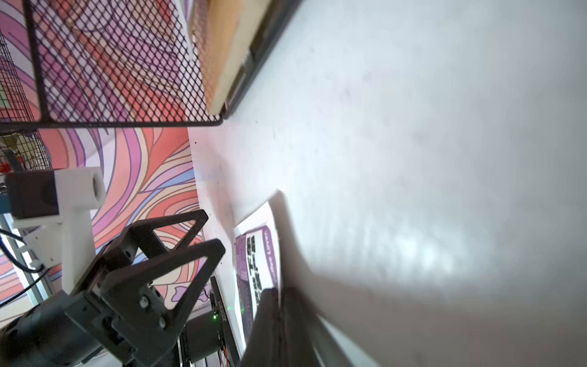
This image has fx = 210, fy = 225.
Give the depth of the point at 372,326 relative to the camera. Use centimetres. ~5.8 centimetres
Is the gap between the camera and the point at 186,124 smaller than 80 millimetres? no
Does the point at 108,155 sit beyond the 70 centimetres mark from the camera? no
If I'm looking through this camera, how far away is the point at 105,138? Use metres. ~0.479 metres
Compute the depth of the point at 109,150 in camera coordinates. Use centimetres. ~48.8 centimetres
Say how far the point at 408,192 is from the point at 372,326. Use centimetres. ~4.0 centimetres
